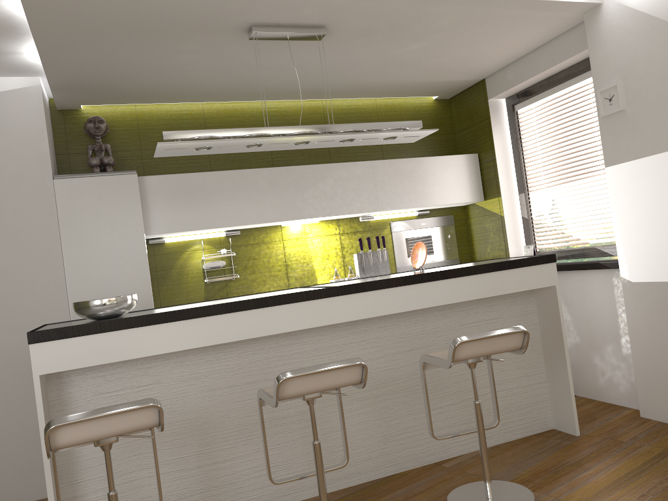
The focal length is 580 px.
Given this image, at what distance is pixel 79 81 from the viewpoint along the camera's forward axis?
3.83 meters

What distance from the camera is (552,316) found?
365 centimetres

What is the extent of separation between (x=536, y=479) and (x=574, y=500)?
0.31 m

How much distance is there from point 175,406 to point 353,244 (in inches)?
98.9

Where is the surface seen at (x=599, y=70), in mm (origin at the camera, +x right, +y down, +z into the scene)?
(1723, -1165, 3751)

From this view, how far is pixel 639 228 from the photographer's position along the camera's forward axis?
142 inches

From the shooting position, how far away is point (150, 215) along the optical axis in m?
4.19

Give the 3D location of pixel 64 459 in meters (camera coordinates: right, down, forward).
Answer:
(-1.28, 1.00, 2.76)

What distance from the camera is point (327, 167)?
470cm

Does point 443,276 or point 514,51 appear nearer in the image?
point 443,276

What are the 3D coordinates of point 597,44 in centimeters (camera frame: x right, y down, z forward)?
(171, -133, 374)

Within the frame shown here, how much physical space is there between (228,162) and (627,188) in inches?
116

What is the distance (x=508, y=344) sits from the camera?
2.72 m

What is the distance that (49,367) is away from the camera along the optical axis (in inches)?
102

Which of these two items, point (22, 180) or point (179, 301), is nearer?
point (22, 180)

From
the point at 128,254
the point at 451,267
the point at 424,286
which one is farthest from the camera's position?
the point at 128,254

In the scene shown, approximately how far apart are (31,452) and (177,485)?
4.57 ft

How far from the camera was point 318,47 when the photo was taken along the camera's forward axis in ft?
12.4

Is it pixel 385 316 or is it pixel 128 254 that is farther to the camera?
pixel 128 254

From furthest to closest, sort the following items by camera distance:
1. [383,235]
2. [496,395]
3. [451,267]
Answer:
[383,235], [451,267], [496,395]

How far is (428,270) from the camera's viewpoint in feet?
12.2

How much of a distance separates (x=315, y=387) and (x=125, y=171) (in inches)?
94.7

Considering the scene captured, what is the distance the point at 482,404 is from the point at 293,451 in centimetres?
123
